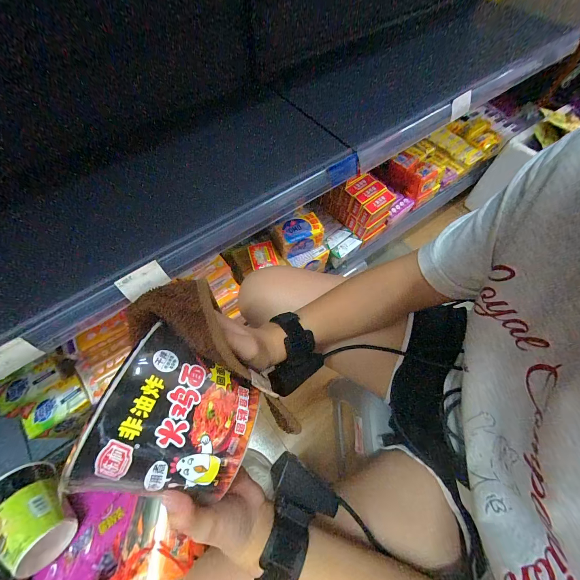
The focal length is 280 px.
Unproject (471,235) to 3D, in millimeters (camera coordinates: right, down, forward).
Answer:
(190, -57, 292)

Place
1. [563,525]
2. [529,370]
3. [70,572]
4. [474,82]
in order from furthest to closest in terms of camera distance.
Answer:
[474,82]
[70,572]
[529,370]
[563,525]

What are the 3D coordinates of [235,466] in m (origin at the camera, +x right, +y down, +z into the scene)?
(-0.040, 0.129, 0.205)

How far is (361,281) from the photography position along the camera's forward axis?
37.5 cm

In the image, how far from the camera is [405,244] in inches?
42.95

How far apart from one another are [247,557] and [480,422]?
0.810 ft

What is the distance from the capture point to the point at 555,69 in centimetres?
99.4

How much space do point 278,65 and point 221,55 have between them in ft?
0.21

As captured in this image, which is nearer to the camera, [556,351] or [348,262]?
[556,351]

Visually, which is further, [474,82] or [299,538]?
[474,82]

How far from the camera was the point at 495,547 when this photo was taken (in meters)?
0.22

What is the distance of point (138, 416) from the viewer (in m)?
0.18

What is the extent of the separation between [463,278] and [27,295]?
0.56 meters

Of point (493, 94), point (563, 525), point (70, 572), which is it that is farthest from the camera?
point (493, 94)

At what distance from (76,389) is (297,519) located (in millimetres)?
526

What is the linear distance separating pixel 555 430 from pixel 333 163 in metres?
0.53

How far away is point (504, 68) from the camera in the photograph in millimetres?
713

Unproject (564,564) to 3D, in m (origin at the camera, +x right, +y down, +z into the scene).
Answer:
(0.177, 0.177, 0.181)

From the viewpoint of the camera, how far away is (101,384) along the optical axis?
0.57m

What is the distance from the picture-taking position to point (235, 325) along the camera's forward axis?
0.901 ft

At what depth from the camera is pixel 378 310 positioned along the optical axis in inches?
14.23

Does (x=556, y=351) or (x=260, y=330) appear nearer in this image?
(x=556, y=351)

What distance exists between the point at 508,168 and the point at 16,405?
159.6 centimetres
